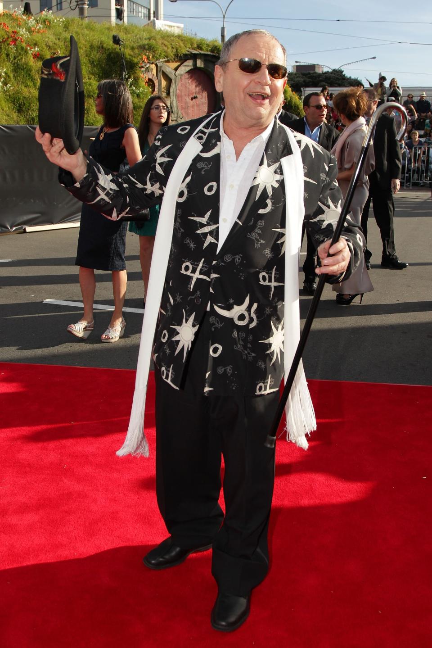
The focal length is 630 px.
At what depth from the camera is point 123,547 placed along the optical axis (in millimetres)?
2650

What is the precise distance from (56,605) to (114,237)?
3.24 metres

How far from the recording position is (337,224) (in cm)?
196

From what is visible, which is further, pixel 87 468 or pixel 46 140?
pixel 87 468

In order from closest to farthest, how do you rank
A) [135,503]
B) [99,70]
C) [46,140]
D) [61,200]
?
[46,140] < [135,503] < [61,200] < [99,70]

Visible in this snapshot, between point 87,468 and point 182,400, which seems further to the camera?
point 87,468

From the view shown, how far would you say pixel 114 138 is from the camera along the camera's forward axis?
4.88m

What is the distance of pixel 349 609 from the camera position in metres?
2.31

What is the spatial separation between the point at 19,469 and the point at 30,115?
43.1 ft

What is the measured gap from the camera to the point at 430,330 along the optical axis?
567 centimetres

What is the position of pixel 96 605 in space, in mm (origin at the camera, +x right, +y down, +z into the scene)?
(-435, 1024, 2305)

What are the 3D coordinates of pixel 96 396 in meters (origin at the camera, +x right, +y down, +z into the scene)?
(-0.78, 0.47, 4.16)

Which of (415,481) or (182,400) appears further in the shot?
(415,481)

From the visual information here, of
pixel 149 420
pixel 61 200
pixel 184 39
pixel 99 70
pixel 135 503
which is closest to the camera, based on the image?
pixel 135 503

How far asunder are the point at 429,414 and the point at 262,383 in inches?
82.9

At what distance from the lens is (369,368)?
186 inches

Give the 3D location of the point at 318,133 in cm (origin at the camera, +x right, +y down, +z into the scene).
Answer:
(105, -194, 647)

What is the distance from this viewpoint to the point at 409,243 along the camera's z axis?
393 inches

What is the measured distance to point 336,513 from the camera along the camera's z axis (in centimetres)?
290

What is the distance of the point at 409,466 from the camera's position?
129 inches

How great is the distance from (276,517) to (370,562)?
0.47 m

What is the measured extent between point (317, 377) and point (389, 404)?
648 millimetres

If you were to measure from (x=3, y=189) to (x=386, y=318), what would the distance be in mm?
7287
